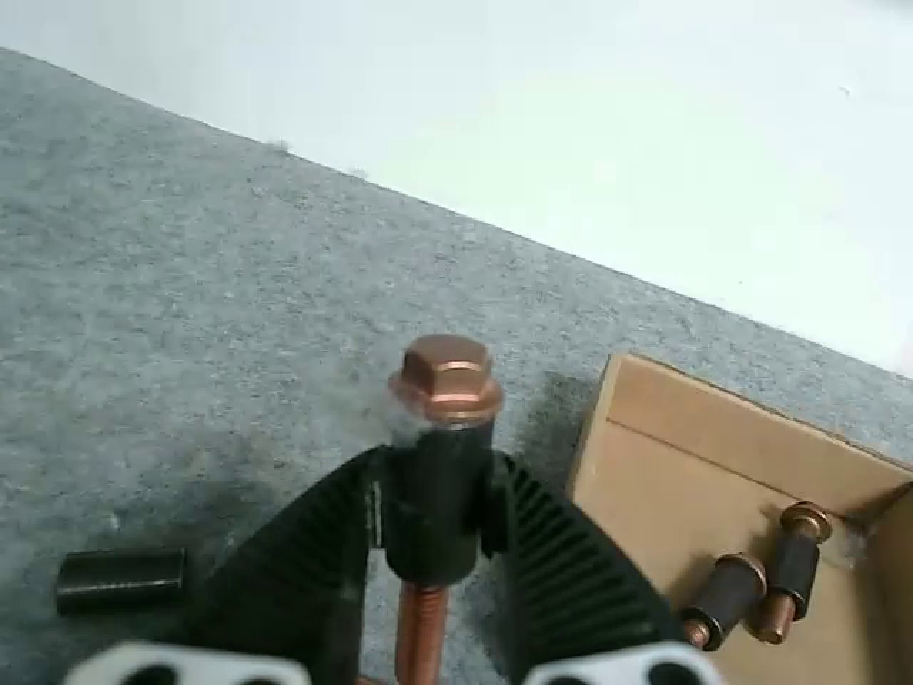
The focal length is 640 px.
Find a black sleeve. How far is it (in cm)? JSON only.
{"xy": [441, 500], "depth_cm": 11.8}
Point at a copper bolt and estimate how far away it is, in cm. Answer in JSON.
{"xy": [447, 377], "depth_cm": 11.2}
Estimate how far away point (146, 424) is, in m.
0.25
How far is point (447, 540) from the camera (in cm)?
12.1
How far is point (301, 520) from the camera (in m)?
0.10
